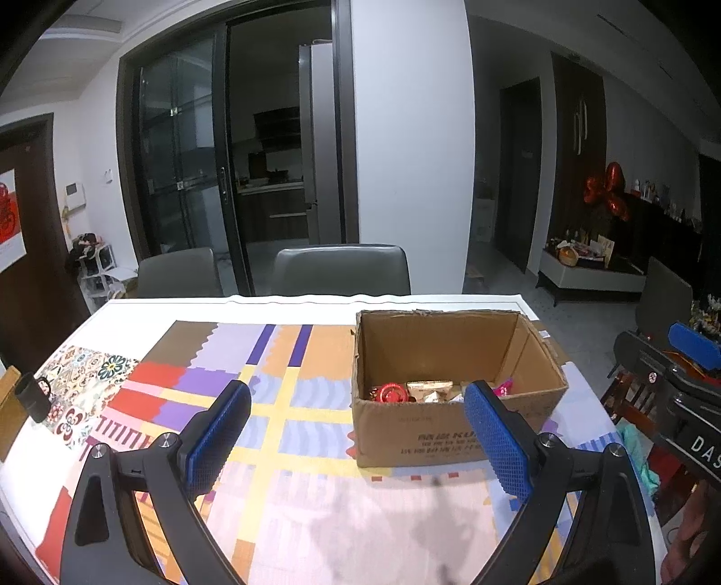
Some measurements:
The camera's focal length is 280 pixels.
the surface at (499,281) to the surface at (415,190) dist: 1.60 metres
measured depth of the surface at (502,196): 2.91 metres
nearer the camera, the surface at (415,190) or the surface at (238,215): The surface at (415,190)
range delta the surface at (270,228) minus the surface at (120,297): 1.93 metres
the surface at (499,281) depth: 2.40 metres
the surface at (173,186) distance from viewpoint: 1.36 metres
